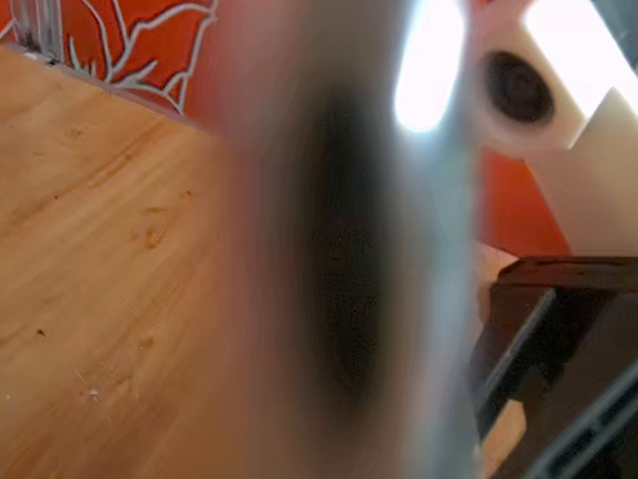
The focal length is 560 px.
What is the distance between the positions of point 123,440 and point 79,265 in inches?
5.86

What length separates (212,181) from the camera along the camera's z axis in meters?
0.562

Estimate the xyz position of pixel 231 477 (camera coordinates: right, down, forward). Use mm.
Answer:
(-49, 132, 339)

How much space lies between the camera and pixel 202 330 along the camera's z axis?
42.1cm

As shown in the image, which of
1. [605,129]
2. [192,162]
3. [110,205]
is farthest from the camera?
[192,162]

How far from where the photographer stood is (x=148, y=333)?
0.411m

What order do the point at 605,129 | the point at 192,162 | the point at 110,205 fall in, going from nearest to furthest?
the point at 605,129 < the point at 110,205 < the point at 192,162

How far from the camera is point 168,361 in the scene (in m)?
0.395

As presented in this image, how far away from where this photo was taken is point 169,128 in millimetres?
617

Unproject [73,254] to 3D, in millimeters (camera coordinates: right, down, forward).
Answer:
(-176, 12, 455)

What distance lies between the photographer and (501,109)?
0.141 m

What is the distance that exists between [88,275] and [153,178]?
0.130 m

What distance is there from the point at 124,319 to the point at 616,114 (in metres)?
0.362

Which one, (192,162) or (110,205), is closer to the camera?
(110,205)

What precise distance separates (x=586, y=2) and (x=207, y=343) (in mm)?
347

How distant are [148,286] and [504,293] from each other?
333 millimetres

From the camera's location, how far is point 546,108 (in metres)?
0.130

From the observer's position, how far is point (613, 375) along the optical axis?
0.365 ft

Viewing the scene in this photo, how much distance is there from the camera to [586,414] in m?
0.109

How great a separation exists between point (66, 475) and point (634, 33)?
335 mm

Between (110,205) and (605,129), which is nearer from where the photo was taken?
(605,129)

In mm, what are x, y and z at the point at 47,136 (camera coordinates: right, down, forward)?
(-235, -84, 559)
